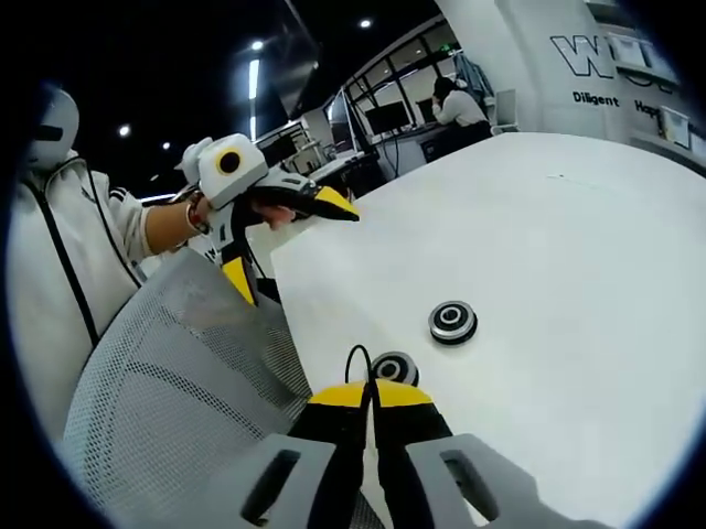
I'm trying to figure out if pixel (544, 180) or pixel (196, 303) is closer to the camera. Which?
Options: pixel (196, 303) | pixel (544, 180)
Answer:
pixel (196, 303)
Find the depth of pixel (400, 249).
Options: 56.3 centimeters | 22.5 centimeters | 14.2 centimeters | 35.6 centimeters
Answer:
35.6 centimeters
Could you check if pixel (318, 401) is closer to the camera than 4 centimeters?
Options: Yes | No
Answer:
No
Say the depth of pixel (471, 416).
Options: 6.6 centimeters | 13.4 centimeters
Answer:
13.4 centimeters
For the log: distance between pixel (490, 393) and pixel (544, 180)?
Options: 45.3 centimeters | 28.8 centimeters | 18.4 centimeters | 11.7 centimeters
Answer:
45.3 centimeters
